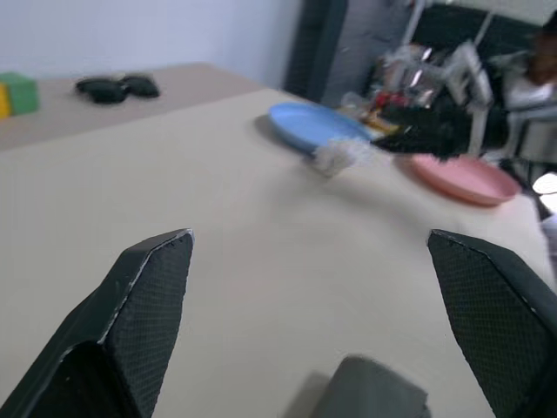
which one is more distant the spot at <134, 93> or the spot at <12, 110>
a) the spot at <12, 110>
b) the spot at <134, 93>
b)

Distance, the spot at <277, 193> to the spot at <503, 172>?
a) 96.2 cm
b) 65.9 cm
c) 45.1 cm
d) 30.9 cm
c)

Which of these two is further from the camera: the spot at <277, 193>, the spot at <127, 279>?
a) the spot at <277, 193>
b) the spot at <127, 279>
a)

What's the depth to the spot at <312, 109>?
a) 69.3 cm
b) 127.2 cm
a)

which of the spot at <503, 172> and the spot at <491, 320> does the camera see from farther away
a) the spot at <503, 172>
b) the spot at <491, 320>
a)

